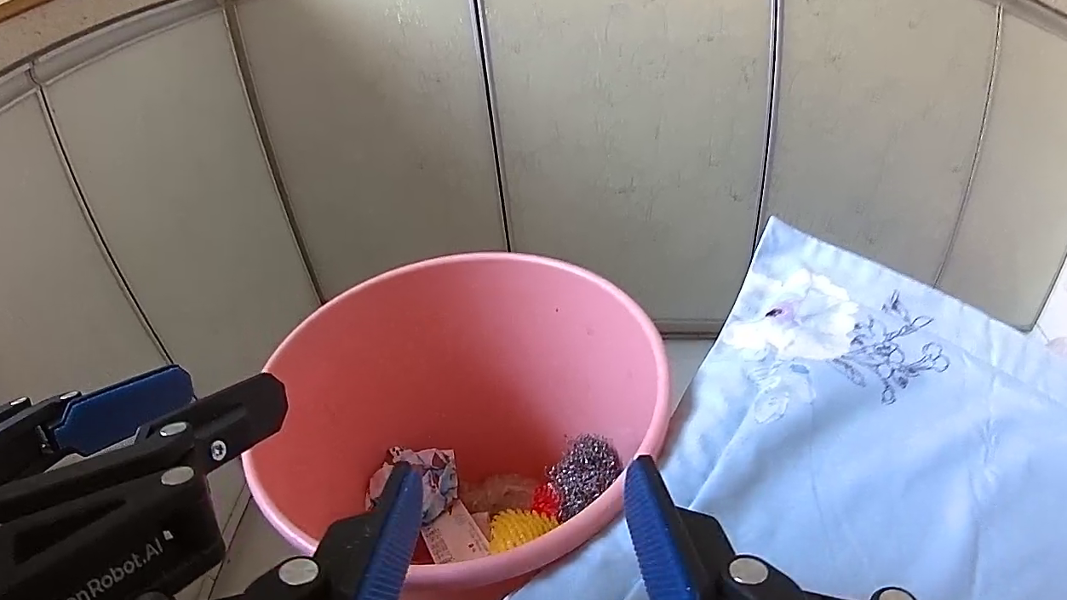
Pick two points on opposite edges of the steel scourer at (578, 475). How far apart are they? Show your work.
Physical size ~ 5.3 cm
Edge pixels: (556, 498), (611, 443)
Size in the image = sqrt((611 - 556)**2 + (498 - 443)**2) = 78 px
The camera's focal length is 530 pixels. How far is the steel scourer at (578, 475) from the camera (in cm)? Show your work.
Distance from the camera = focal length * physical size / size in the image = 530 * 5.3 / 78 = 36.0 cm
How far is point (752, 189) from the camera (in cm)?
71.2
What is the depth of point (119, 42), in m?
0.410
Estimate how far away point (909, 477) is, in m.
0.193
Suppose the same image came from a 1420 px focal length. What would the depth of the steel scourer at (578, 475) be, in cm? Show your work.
Distance from the camera = focal length * physical size / size in the image = 1420 * 5.3 / 78 = 96.5 cm
